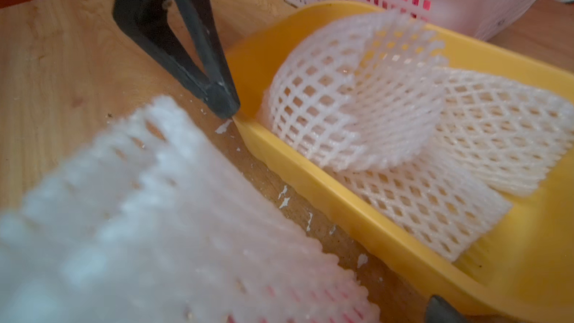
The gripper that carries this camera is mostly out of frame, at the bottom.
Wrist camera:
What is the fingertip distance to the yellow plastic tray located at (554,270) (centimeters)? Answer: It measures 13.3cm.
